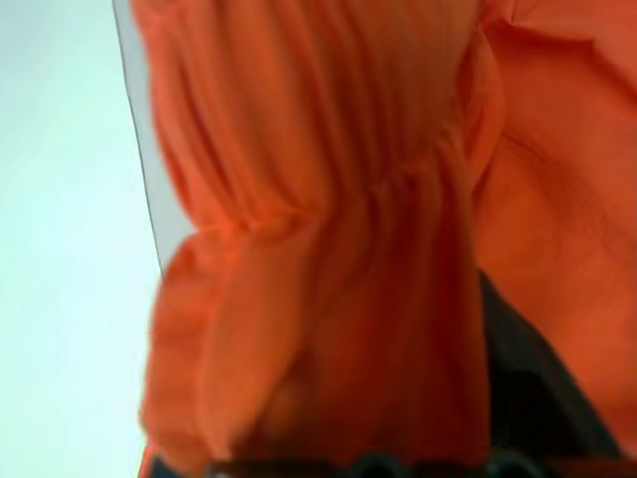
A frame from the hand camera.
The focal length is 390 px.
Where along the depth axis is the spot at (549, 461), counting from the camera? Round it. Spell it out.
Six centimetres.

